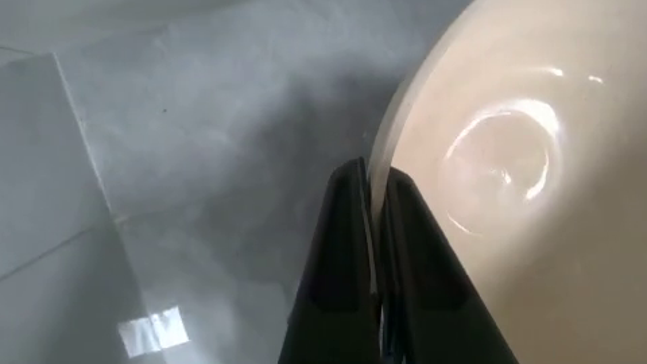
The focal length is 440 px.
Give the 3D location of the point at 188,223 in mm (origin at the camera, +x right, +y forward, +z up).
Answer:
(-191, 625, -58)

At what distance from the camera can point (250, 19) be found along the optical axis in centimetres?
57.3

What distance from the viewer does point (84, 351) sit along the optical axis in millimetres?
501

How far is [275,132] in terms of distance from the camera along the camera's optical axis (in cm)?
60.6

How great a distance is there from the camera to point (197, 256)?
0.637 meters

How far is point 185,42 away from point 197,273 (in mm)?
319

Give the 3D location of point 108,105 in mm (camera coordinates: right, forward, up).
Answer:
(-277, 579, 98)

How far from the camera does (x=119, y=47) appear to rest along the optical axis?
1.859 ft

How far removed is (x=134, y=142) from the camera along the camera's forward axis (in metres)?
0.592

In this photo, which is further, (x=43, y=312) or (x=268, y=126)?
(x=268, y=126)

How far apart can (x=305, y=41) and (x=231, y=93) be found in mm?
119

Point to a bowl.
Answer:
(584, 182)

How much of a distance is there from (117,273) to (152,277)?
0.054m

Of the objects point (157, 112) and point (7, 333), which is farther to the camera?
point (157, 112)

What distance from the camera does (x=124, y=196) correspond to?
0.607 metres

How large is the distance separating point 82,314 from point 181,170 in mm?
213

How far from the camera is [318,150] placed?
61.6 cm
